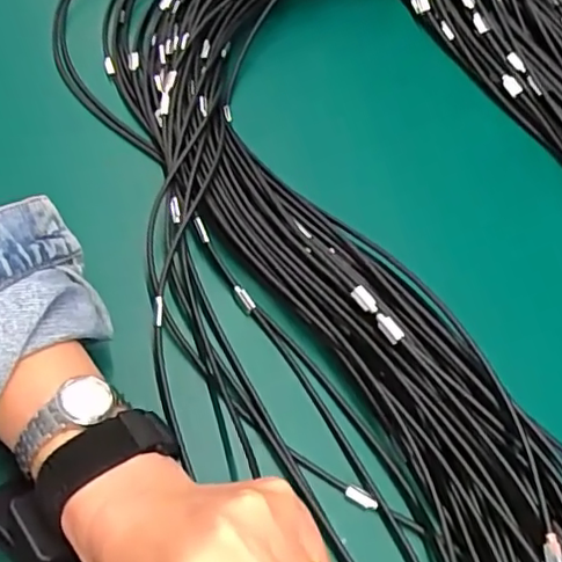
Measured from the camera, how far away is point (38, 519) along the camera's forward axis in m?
0.290

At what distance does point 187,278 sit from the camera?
1.368 feet

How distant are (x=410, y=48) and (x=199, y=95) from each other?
0.670 feet

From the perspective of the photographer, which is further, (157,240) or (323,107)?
(323,107)

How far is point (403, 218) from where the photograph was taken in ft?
2.072

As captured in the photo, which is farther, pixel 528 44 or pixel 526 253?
pixel 526 253

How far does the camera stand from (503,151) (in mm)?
588

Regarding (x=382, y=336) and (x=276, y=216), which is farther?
(x=276, y=216)

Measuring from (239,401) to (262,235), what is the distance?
0.101 meters

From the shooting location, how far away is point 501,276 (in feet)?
2.010

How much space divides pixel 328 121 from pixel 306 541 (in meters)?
0.423

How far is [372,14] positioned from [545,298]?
279 millimetres

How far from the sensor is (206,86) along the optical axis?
1.569 feet

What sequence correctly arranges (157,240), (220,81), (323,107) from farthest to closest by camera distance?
(323,107), (220,81), (157,240)

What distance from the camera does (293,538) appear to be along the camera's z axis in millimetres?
241

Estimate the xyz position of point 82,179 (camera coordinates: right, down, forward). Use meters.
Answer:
(-0.192, -0.099, 0.653)

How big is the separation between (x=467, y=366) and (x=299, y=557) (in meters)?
0.163

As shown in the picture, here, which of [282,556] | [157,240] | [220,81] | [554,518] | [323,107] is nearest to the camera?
[282,556]

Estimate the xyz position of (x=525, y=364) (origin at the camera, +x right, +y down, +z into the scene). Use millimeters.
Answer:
(209, 71, 607)

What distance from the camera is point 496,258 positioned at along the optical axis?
0.613 metres

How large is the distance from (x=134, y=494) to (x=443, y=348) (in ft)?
0.593

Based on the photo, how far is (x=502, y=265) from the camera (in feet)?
2.006

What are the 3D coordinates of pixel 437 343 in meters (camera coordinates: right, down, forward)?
(0.083, 0.033, 0.373)
